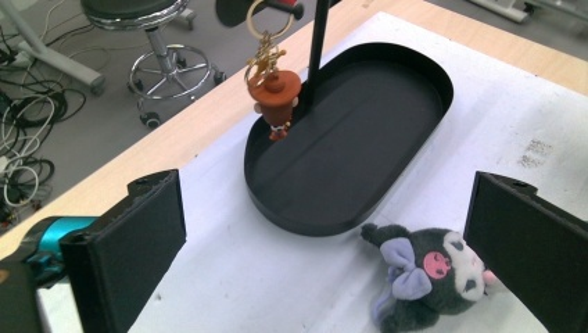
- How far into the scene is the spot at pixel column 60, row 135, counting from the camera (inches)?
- Approximately 46.0 inches.
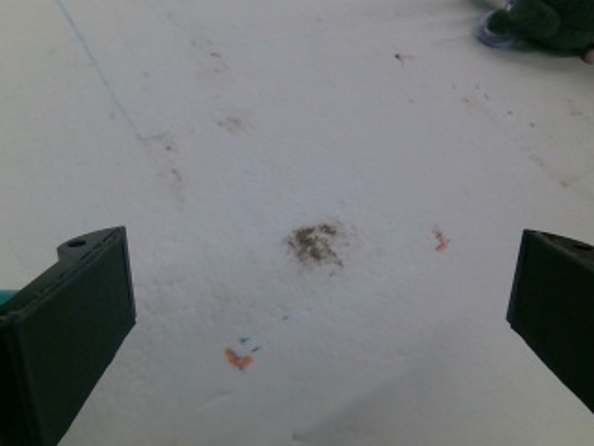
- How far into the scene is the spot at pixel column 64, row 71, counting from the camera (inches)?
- Approximately 7.3 inches.
